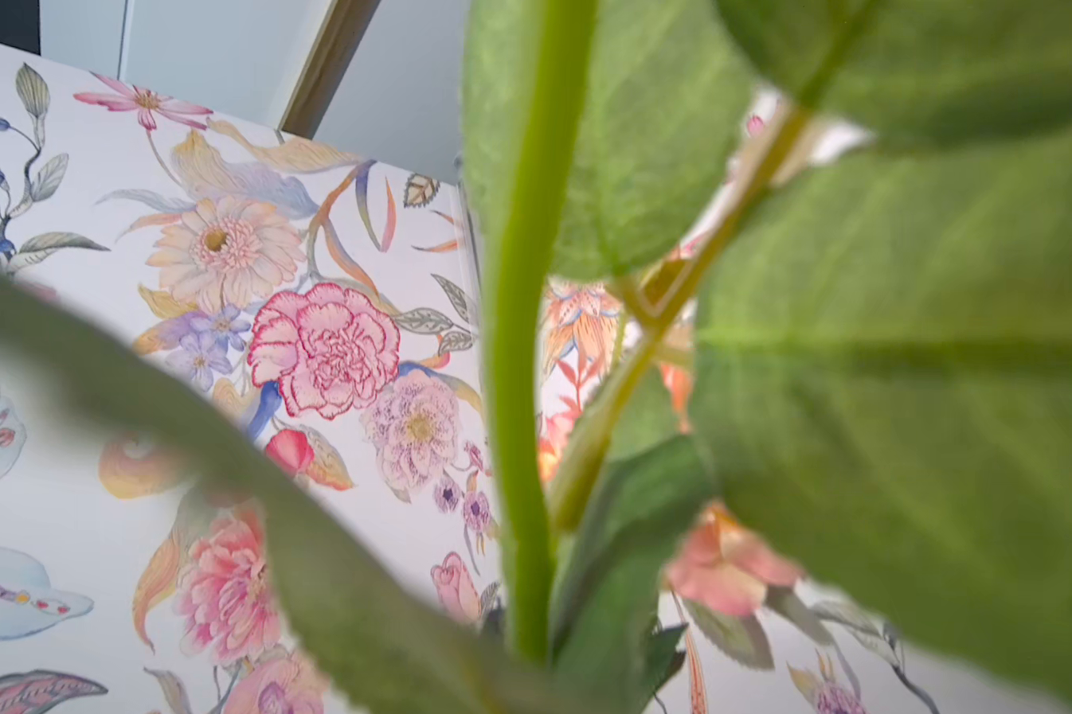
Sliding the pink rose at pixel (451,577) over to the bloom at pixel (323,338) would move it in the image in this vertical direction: up.
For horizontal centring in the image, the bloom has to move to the right.
